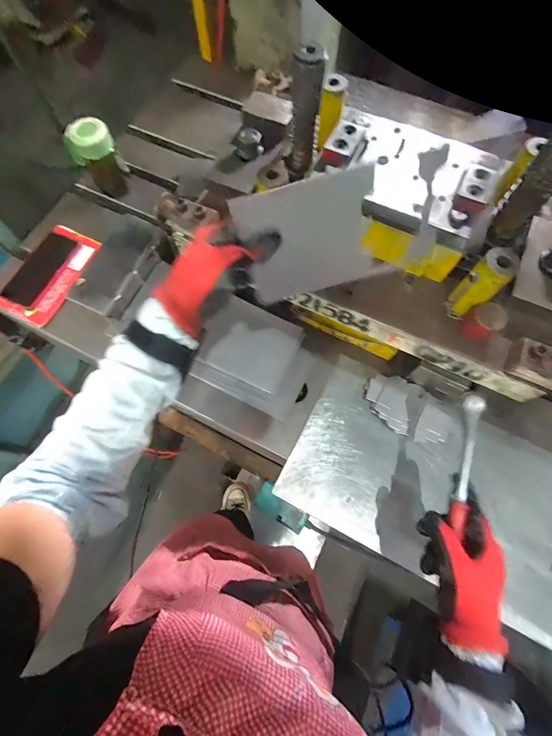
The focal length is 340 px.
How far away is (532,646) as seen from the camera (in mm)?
1324

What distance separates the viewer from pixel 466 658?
31.7cm

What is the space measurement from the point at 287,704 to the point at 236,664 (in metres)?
0.036

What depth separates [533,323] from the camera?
48.2cm

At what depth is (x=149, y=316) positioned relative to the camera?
0.310 metres

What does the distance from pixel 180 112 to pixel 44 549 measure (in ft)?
3.171

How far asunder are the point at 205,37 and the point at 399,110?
72.9 centimetres

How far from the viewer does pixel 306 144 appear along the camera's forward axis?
482 millimetres

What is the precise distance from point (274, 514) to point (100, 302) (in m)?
0.937

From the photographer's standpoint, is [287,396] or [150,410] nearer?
[150,410]

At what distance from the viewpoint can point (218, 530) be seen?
648mm

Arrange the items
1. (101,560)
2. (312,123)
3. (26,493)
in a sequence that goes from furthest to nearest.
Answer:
(101,560) > (312,123) > (26,493)

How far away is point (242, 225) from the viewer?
31.5 centimetres

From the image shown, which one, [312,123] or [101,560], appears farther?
[101,560]

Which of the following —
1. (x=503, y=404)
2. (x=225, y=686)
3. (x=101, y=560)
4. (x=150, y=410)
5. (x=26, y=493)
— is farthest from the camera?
(x=101, y=560)

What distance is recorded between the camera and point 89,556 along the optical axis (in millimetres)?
1129

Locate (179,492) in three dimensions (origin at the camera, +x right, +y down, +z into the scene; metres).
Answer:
(-0.361, 0.465, 1.262)

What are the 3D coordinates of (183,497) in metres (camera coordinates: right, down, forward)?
(-0.348, 0.485, 1.266)

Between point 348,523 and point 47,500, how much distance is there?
399mm

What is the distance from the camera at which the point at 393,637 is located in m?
0.795

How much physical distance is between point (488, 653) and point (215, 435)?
107.4 centimetres

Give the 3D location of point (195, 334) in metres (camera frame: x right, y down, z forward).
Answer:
(-0.080, -0.033, 0.332)
